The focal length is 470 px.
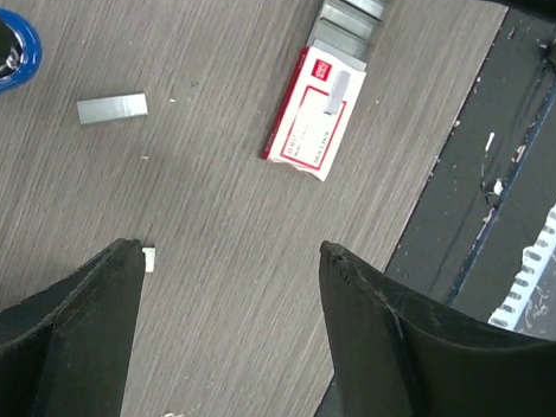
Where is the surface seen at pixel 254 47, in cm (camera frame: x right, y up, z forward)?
(-1.3, 8.9, 25.6)

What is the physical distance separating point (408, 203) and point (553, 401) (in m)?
0.27

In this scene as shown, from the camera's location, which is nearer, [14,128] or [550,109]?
[14,128]

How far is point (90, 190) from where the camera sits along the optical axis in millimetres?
245

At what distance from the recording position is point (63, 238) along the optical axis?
9.70 inches

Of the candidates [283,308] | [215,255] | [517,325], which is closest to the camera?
[215,255]

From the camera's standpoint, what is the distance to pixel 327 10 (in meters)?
0.26

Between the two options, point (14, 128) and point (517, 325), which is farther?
point (517, 325)

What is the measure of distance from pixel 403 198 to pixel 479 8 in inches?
5.00

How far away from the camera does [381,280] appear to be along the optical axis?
10.9 centimetres

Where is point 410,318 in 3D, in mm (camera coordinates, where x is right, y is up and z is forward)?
(24, -20, 86)

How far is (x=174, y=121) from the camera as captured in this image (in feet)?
0.82

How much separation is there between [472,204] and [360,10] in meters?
0.15

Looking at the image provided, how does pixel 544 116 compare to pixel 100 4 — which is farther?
pixel 544 116

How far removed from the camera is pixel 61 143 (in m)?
0.23

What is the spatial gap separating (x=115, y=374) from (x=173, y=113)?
16.5cm

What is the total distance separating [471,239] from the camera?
0.34 m

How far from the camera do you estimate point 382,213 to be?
1.012 ft

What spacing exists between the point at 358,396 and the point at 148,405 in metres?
0.22

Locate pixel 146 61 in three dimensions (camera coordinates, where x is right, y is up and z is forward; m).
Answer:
(-0.070, 0.078, 0.239)

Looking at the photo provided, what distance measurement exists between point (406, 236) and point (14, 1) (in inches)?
10.47

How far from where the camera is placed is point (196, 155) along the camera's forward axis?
259mm

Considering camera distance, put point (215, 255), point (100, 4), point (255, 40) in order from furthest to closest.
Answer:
point (215, 255) → point (255, 40) → point (100, 4)
